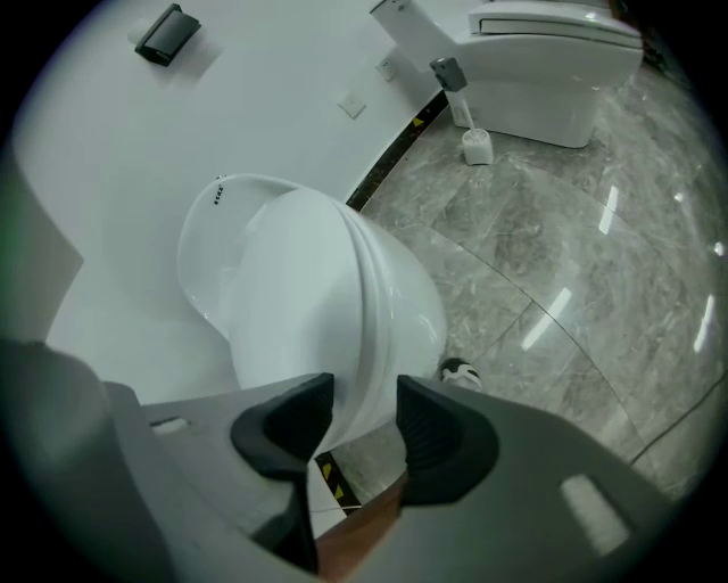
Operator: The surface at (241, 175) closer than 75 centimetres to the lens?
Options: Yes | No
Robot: Yes
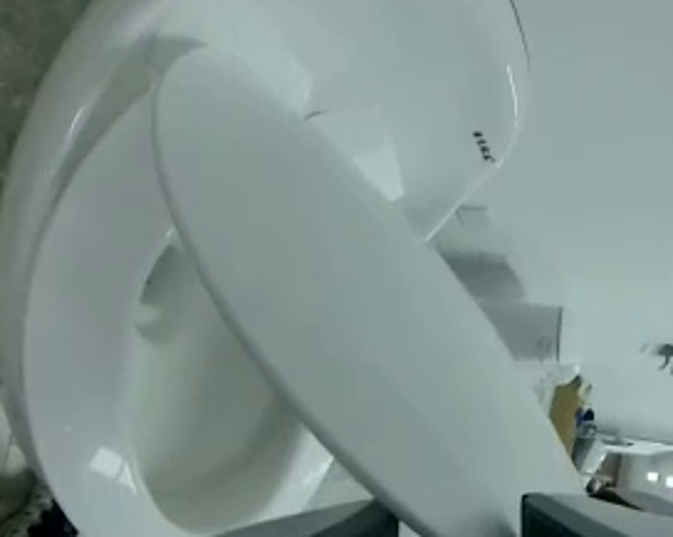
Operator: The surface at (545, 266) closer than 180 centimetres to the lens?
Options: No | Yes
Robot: Yes
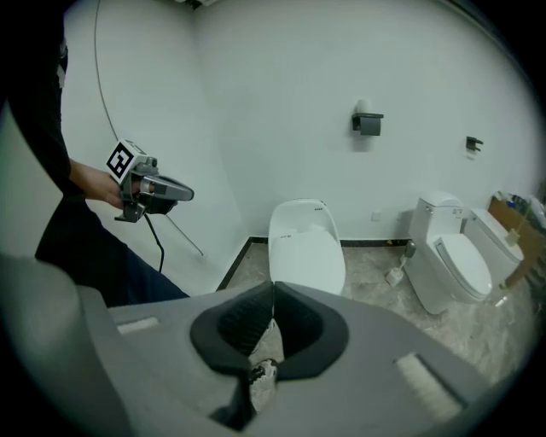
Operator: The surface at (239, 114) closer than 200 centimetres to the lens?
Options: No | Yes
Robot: Yes
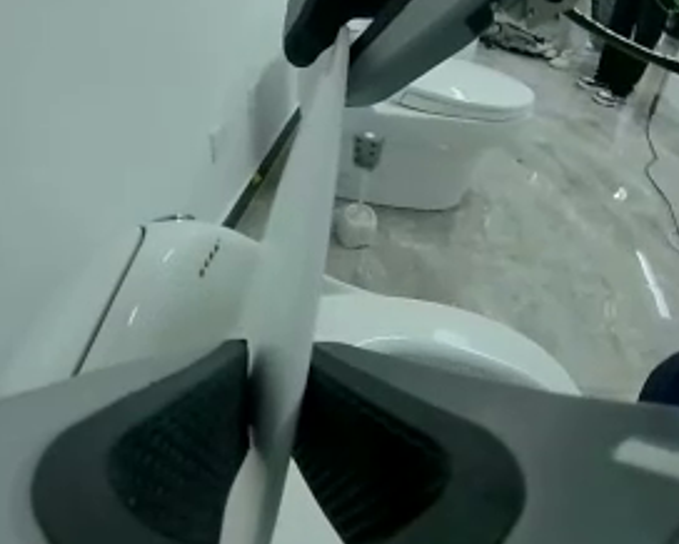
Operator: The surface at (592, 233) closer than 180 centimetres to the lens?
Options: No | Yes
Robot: Yes
